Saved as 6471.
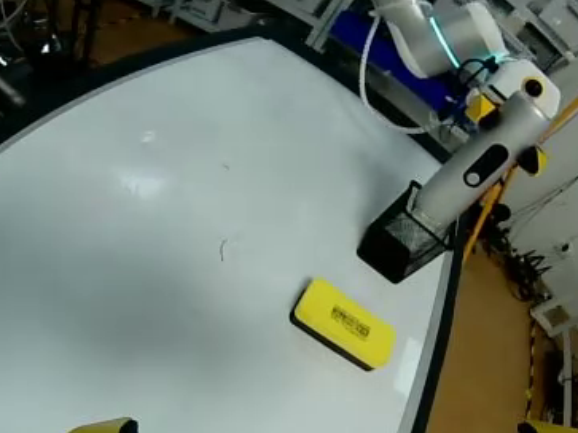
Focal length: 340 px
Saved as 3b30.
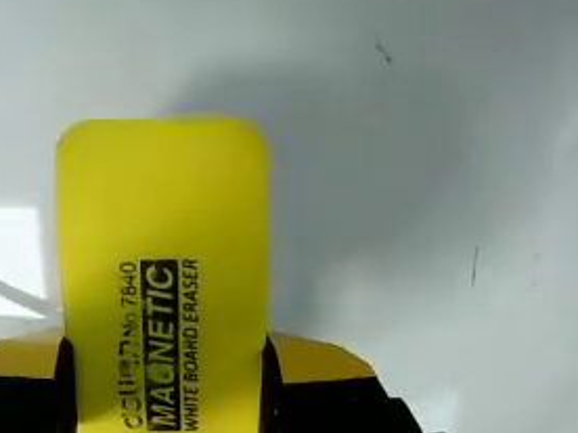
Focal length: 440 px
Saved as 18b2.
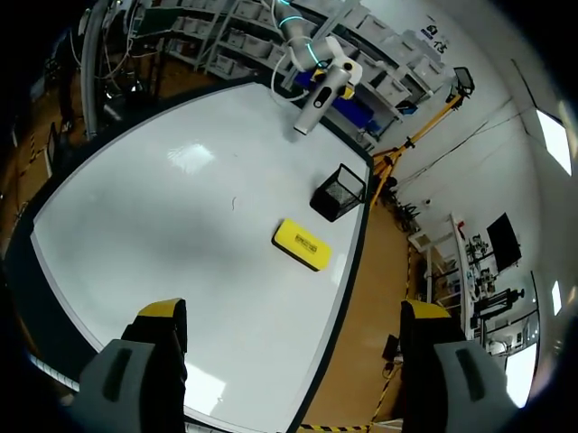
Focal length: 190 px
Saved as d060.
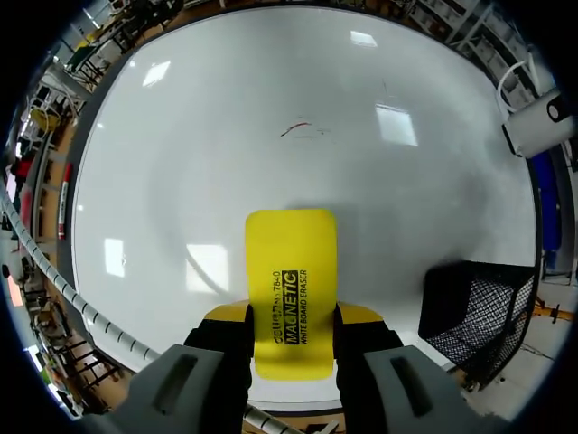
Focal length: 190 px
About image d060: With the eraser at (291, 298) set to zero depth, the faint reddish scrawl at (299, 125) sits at 0.057 metres.
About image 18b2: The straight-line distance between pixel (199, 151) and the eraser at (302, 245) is 0.283 metres.
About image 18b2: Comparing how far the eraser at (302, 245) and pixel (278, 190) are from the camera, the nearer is the eraser at (302, 245).
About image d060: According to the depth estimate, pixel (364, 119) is 0.149 metres from the camera.
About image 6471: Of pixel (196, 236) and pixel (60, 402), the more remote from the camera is pixel (196, 236).
